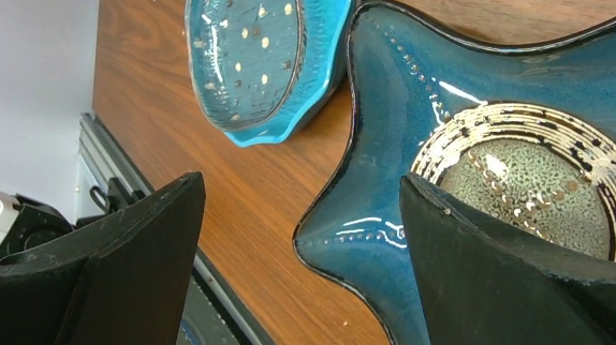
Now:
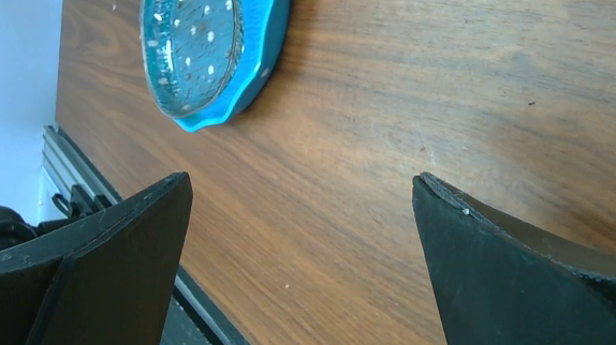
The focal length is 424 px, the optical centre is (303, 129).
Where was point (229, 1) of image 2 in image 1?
[288, 6]
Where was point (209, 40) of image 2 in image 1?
[264, 46]
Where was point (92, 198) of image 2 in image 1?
[130, 193]
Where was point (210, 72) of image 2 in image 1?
[264, 82]
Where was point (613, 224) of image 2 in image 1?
out of view
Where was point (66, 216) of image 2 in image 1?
[103, 212]
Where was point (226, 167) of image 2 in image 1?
[278, 185]
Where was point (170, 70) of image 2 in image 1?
[217, 74]
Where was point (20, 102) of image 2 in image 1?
[58, 89]
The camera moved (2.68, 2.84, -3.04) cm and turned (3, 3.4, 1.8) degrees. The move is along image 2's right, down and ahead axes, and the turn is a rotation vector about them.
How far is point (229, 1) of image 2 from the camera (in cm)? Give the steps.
In image 1: (288, 6)
Lens distortion: small
With the camera's turn undone = (288, 6) rotated by (-3, -3.4, -1.8) degrees = (260, 30)
Disparity in x = 260 - 229 = 31 px
Pixels from centre = 260 - 303 = -43 px
Depth = (focal length * move right - pixels from centre * move ahead) / disparity = (424 * 2.68 - (-43) * (-3.04)) / 31 = (1136.32 - 130.72) / 31 = 1005.6 / 31 = 32.4 cm
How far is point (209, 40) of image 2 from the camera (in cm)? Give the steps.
In image 1: (264, 46)
Lens distortion: small
With the camera's turn undone = (264, 46) rotated by (-3, -3.4, -1.8) degrees = (237, 70)
Disparity in y = 70 - 40 = 30 px
Pixels from centre = 70 - 129 = -59 px
Depth = (focal length * move down - pixels from centre * move ahead) / disparity = (424 * 2.84 - (-59) * (-3.04)) / 30 = (1204.16 - 179.36) / 30 = 1024.8 / 30 = 34.2 cm
